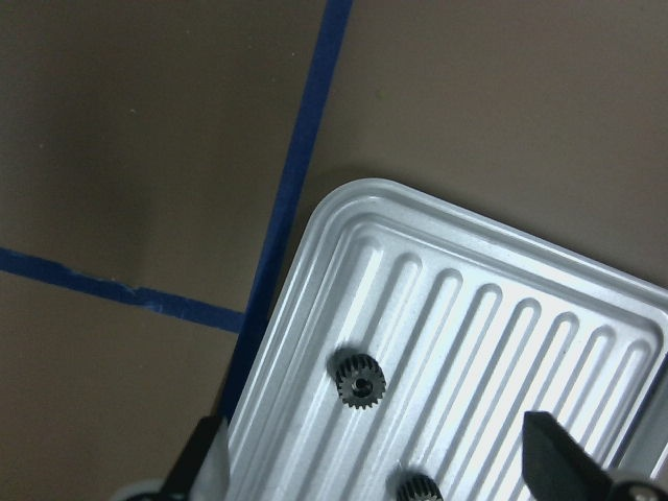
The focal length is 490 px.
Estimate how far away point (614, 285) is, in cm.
22.1
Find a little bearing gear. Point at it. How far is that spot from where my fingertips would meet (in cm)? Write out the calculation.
Where the fingertips would meet: at (371, 425), depth ≈ 16.0 cm
Little bearing gear: at (360, 380), depth ≈ 21.5 cm
Ahead = object depth − fingertip depth = 21.5 − 16.0 = 5.5 cm
Right of the fingertips ≈ -0.1 cm
Down from the fingertips ≈ 0.0 cm
Distance = √(ahead² + right² + down²) = √(5.5² + (-0.1)² + 0.0²) = 5.5 cm
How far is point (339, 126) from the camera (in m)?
0.203
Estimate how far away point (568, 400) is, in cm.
23.1
